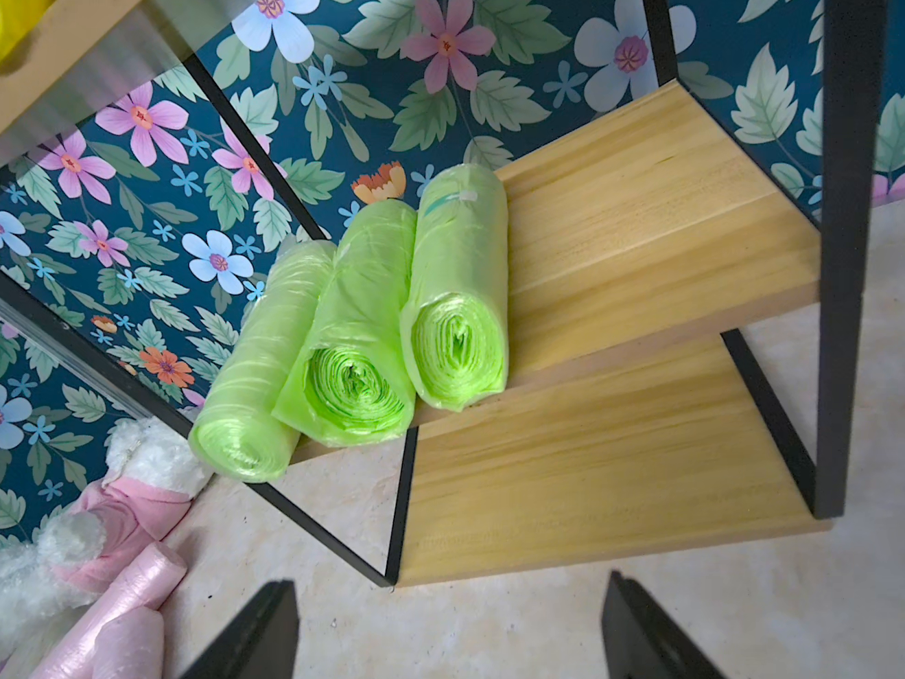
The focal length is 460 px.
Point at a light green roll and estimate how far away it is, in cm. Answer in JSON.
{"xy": [243, 439], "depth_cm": 21.2}
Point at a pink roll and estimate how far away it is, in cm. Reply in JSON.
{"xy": [143, 585], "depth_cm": 45.9}
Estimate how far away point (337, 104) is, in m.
0.431
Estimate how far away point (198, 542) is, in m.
0.526
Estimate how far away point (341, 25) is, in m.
0.387
